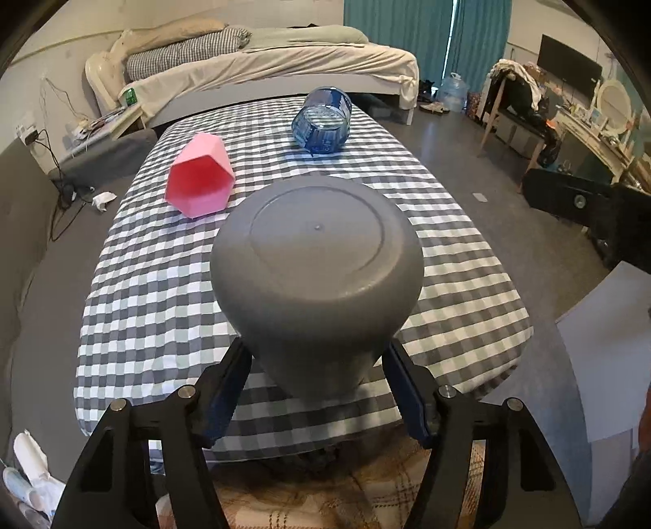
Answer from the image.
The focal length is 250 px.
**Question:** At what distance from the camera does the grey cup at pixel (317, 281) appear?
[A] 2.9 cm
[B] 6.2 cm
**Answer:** B

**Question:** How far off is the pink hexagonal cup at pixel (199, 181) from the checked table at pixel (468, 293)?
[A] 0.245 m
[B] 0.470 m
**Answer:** A

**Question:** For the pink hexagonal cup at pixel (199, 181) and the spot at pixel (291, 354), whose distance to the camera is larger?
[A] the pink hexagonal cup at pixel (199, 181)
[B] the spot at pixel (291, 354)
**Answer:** A

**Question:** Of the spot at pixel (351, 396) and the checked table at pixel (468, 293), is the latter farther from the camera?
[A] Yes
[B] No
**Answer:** A

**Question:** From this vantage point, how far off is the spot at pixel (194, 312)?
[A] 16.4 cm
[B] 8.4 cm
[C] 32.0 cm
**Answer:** A

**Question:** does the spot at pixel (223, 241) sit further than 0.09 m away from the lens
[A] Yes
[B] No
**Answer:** B

